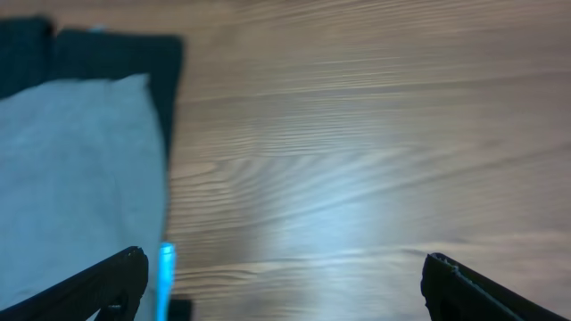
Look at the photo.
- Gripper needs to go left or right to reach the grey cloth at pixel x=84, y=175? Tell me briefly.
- Compared with the jaws, the grey cloth at pixel x=84, y=175 is off to the left.
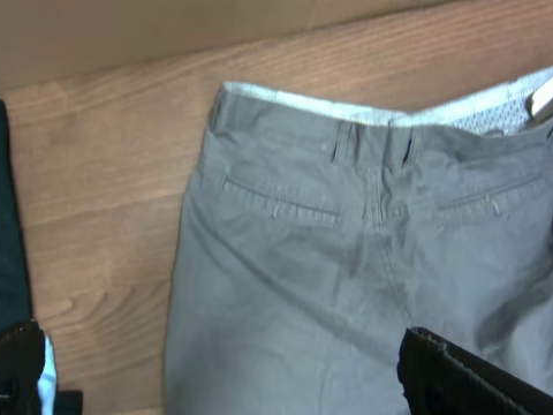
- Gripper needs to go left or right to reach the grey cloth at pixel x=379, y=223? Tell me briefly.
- Compared with the jaws, the grey cloth at pixel x=379, y=223 is off to the right.
